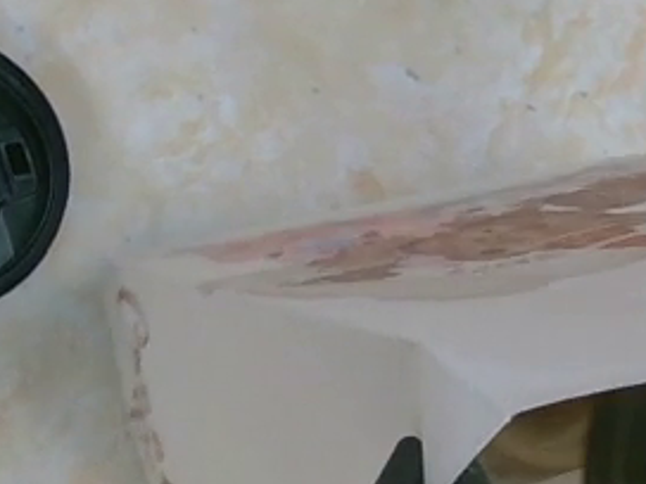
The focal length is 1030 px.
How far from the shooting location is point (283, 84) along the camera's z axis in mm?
438

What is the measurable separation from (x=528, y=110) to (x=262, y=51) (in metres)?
0.121

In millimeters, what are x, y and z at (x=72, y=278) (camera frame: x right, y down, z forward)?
(-93, 15, 399)

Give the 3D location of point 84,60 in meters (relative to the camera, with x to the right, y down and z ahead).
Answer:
(-0.092, -0.070, 0.420)

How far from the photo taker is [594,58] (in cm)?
47.9

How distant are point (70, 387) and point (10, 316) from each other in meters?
0.034

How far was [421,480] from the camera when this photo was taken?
0.122m

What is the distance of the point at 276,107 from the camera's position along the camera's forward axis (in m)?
0.435

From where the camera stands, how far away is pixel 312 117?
437 mm

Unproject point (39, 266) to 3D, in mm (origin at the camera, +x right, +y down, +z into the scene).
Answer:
(-105, 10, 397)

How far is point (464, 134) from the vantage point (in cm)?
45.3

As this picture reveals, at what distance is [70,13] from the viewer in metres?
0.423

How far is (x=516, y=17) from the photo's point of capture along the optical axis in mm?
473

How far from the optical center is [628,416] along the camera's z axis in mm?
168
